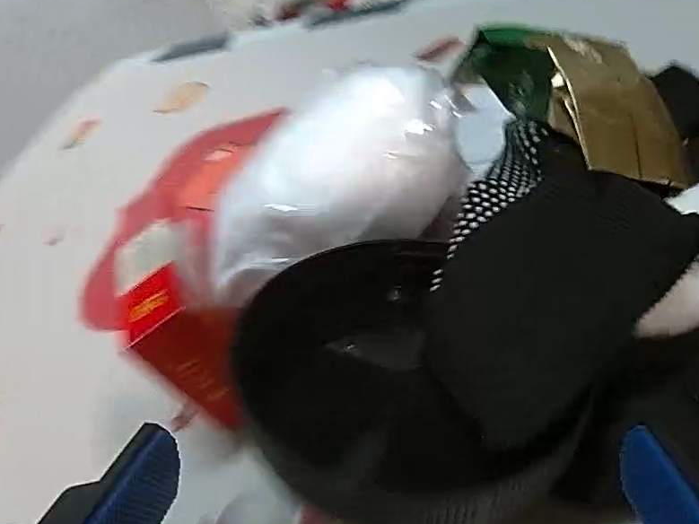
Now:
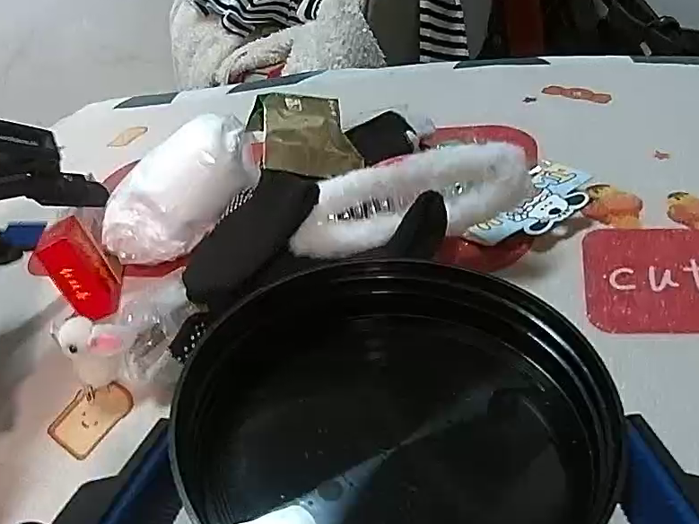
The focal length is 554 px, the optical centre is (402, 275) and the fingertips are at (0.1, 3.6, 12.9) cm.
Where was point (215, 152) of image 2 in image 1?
[424, 134]
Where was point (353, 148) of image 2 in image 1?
[674, 130]
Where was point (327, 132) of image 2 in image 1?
[646, 102]
